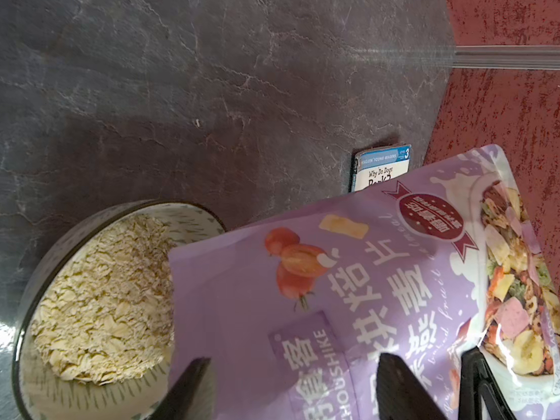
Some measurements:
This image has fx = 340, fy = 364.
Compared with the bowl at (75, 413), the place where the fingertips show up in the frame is higher.
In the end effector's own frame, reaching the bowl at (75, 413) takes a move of 0.106 m to the left, 0.080 m down and 0.037 m forward.
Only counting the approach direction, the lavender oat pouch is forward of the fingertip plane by 0.064 m.
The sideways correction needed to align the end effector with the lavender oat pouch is 0.052 m to the right.
